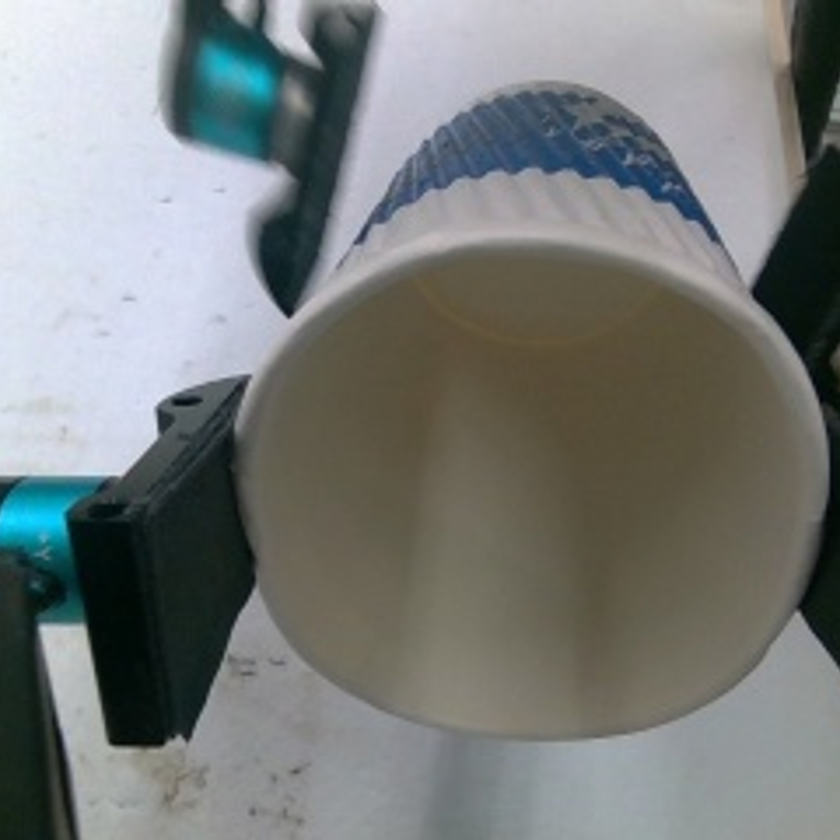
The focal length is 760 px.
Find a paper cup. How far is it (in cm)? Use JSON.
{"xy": [530, 463], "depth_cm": 14.5}
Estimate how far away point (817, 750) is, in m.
0.196
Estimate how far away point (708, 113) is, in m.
0.289
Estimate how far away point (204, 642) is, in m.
0.082
